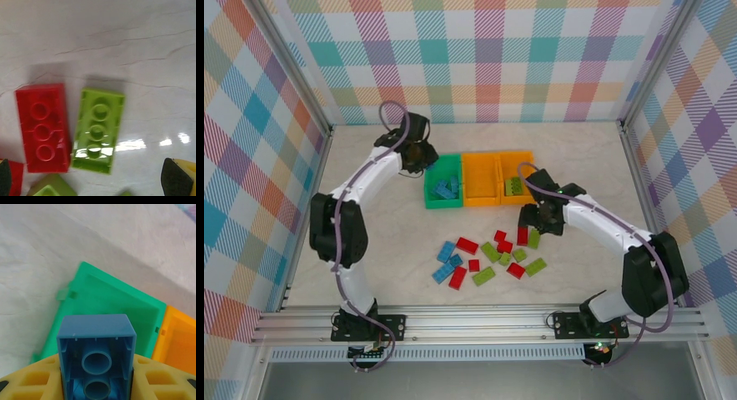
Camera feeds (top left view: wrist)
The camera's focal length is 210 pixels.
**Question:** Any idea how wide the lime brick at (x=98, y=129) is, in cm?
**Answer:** 3.1 centimeters

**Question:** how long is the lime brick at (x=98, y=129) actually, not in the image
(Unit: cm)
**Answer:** 6.5 centimeters

